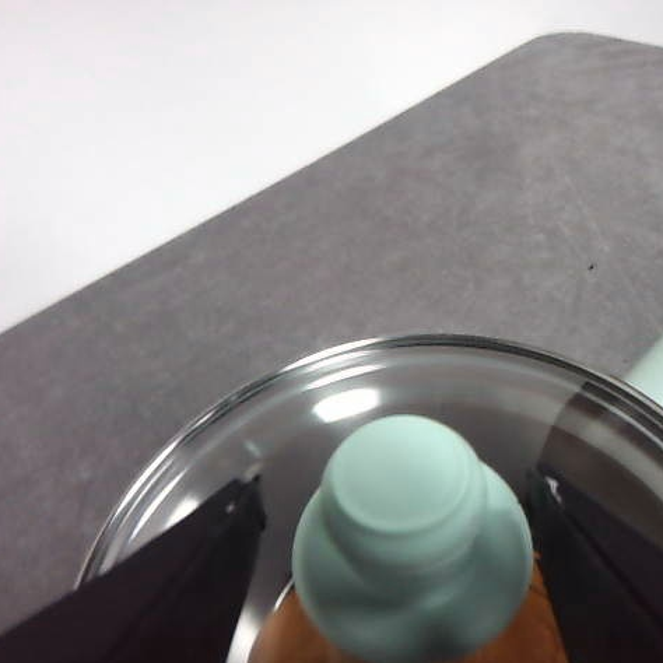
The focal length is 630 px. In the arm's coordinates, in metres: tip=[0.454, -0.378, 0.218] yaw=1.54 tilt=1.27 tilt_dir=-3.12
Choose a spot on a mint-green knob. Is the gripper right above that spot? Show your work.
Mint-green knob: pixel (409, 539)
Where the gripper would land: (401, 489)
Error right in the picture ≈ 0.001 m
Error up in the picture ≈ -0.014 m
Picture right, in the arm's axes = (cos(yaw), sin(yaw)) = (cos(1.54), sin(1.54)) = (0.031, 1.000)
Picture up, in the arm's axes = (-sin(yaw), cos(yaw)) = (-1.000, 0.031)
Move = error right × picture right + error up × picture up = 0.001 × (0.031, 1.000) + (-0.014) × (-1.000, 0.031) = (0.014, 0.001) m
Target = tip + move = (0.454, -0.378) + (0.014, 0.001) = (0.468, -0.377) m
Length of the move = √(0.014² + 0.001²) = 0.014 m
Lined up (within 0.02 m)? 0.014 < 0.02, so yes
